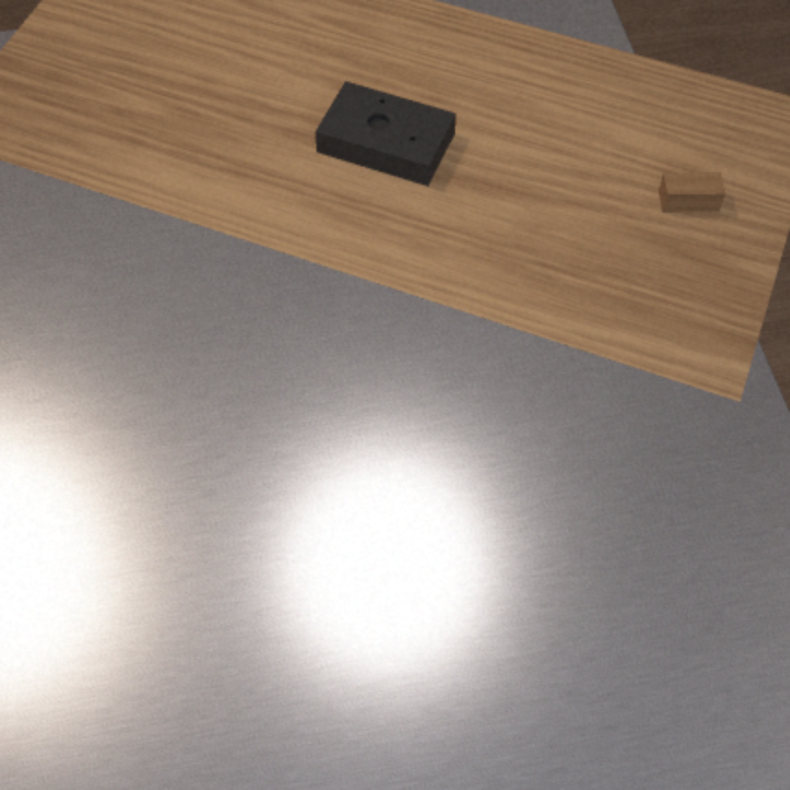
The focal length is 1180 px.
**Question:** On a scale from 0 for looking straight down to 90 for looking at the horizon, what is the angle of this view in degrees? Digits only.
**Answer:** 31

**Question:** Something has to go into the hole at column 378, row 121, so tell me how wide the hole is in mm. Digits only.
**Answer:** 19

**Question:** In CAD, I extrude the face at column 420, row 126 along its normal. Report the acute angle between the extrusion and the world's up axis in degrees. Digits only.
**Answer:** 0

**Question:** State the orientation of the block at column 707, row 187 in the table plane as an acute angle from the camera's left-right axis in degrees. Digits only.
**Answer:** 1

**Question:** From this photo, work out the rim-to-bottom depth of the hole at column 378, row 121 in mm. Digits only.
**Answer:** 6

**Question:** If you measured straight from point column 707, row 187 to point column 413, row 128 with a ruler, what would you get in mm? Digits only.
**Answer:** 242

